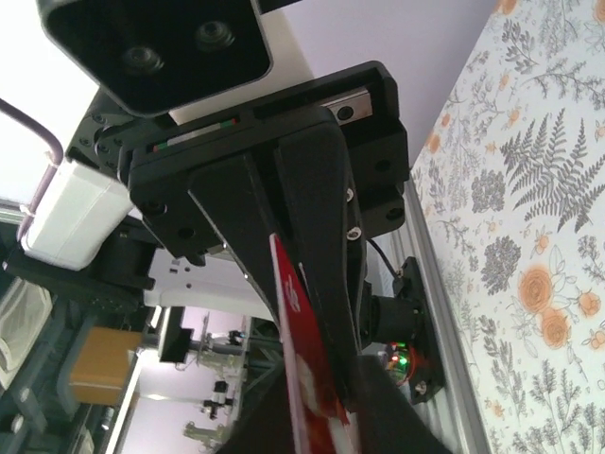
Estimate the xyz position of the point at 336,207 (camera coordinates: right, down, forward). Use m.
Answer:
(0.010, -0.006, 0.116)

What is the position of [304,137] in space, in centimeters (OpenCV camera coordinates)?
(0.1, -2.7, 12.3)

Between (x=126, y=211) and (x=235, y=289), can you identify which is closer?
(x=126, y=211)

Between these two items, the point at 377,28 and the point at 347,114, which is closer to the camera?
the point at 347,114

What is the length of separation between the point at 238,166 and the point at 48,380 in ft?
15.51

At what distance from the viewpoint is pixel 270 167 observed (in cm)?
13.0

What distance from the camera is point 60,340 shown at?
4177 mm

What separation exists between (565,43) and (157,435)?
3.86 metres

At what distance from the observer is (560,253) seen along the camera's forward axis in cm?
32.4

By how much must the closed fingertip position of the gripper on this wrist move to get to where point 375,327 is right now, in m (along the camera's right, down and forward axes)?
(0.085, 0.093, 0.415)

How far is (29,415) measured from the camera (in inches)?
146.41

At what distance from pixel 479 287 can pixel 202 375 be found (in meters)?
3.55

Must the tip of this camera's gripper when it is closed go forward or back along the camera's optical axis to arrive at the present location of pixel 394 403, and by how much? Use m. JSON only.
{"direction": "back", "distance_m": 0.029}

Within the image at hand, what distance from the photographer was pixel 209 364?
3.53m

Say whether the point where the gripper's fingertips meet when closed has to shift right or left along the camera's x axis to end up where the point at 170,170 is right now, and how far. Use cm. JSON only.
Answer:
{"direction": "left", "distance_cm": 4.9}

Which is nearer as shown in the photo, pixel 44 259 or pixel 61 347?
pixel 44 259

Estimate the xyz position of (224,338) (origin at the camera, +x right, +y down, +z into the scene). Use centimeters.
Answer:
(-71.6, 102.8, 380.1)

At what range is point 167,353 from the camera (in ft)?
11.80

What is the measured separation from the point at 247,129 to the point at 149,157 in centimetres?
3.4

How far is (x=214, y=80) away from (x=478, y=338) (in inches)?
15.57

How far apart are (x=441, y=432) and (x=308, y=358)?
43.6 cm

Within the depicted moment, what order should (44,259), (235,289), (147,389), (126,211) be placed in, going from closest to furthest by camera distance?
(126,211) → (44,259) → (235,289) → (147,389)

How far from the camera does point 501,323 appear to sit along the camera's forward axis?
38.0 cm

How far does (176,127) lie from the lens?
0.14m

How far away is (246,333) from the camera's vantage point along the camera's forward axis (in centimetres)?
380.7

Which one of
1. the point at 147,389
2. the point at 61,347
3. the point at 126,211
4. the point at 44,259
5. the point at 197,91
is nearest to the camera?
the point at 197,91

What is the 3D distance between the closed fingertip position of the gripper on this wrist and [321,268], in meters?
0.03
